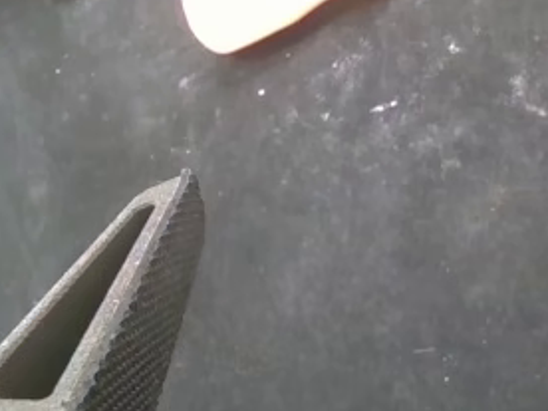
Along the optical axis, the surface at (269, 243) is offset behind the surface at (465, 400) by 6.2 cm.
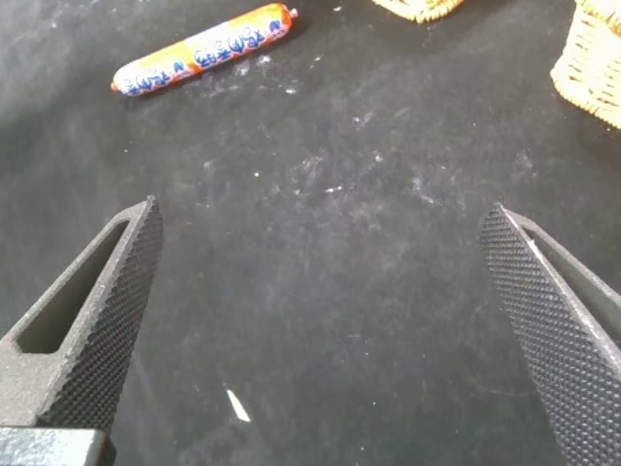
Along the optical axis, the surface at (587, 25) is offset behind the surface at (53, 408) by 16.5 cm.
